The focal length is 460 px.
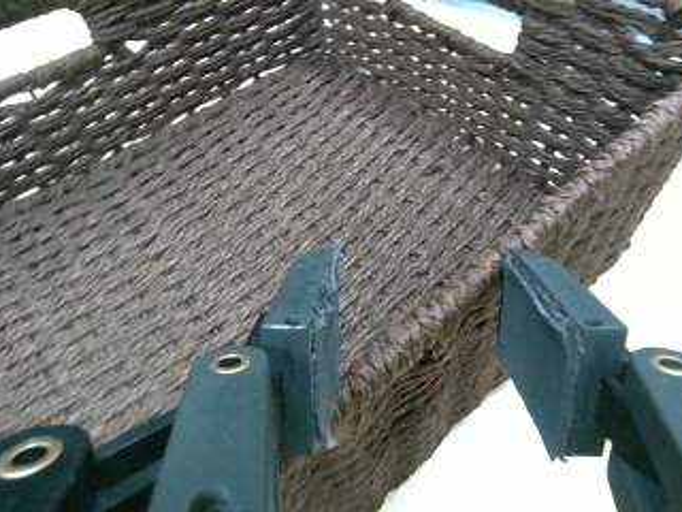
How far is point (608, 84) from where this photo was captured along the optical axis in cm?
20.8

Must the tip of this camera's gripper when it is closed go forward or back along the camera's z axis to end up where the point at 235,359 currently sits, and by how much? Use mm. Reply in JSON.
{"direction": "back", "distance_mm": 39}

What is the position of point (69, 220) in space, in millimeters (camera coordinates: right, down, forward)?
(-154, -20, 276)

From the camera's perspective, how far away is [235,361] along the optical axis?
2.83 inches

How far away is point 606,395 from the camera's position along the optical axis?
2.69 inches

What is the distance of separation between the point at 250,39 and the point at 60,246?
0.176 m

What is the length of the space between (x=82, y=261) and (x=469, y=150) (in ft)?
0.752

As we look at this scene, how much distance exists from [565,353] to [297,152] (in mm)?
243

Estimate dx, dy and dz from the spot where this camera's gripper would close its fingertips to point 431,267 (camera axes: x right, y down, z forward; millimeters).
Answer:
(28, -3, 124)

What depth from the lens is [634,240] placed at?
9.50 inches

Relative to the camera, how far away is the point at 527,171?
0.855 ft

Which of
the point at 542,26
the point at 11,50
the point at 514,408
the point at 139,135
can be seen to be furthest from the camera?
the point at 11,50

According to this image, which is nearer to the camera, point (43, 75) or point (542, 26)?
point (542, 26)

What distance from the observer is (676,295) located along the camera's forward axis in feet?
0.725

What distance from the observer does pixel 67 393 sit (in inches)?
8.58

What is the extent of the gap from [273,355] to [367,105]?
0.266 metres

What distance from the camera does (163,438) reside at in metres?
0.067

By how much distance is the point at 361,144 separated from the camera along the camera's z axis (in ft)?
0.956

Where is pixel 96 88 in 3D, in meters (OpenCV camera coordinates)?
(-0.141, -0.097, 0.280)

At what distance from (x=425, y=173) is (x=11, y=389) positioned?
23.3 centimetres

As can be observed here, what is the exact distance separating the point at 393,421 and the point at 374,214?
0.507ft

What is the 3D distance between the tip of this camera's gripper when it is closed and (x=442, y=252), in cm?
13.4

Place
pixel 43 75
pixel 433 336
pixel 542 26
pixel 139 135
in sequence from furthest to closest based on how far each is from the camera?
pixel 139 135 → pixel 43 75 → pixel 542 26 → pixel 433 336

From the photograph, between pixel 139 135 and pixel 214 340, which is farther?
pixel 139 135

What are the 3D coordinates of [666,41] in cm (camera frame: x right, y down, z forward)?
(13.6, -9.0, 18.2)

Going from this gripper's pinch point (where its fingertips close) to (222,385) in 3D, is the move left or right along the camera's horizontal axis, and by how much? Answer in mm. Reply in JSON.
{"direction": "left", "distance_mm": 35}

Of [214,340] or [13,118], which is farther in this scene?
[13,118]
